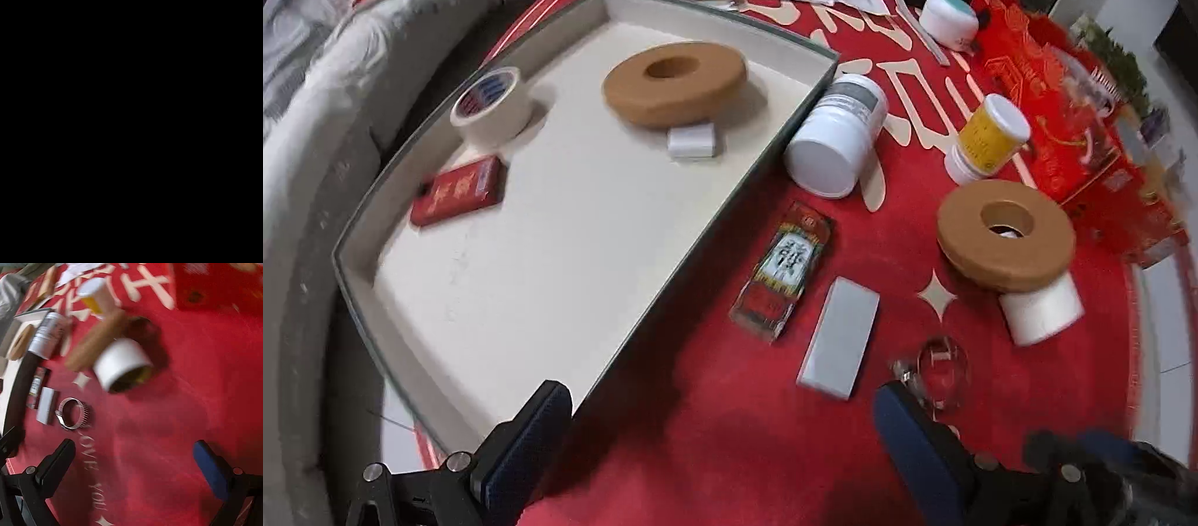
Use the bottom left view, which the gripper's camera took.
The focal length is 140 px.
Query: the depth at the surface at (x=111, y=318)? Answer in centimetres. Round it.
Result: 11 centimetres
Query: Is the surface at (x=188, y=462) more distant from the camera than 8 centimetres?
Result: Yes
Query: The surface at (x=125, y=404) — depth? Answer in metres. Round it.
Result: 0.15 metres
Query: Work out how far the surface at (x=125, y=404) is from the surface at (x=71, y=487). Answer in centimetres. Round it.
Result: 14 centimetres
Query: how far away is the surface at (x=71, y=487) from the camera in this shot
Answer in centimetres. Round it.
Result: 15 centimetres
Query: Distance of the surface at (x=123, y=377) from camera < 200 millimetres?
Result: Yes
